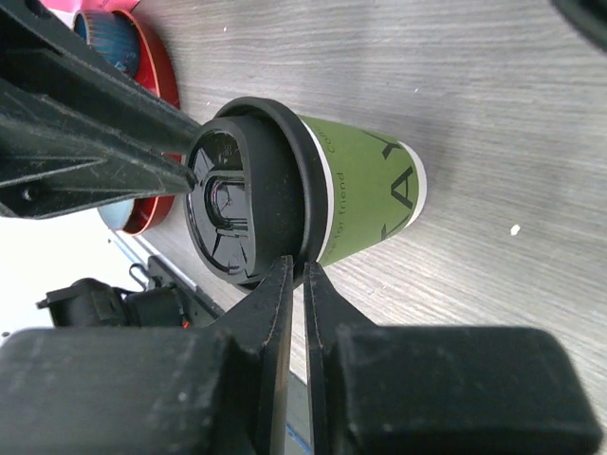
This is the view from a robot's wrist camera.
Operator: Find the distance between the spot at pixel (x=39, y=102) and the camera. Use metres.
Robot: Close to 0.133m.
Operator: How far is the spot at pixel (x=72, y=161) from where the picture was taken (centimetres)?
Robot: It's roughly 14.8cm from the lens.
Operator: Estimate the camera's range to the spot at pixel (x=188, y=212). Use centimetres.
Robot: I'd say 17.4cm.
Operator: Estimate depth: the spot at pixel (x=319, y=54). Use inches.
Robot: I'd estimate 10.5in.
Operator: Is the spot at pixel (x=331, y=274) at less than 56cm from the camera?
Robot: Yes
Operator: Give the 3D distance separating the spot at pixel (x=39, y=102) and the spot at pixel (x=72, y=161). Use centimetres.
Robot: Best guess: 2.4cm.
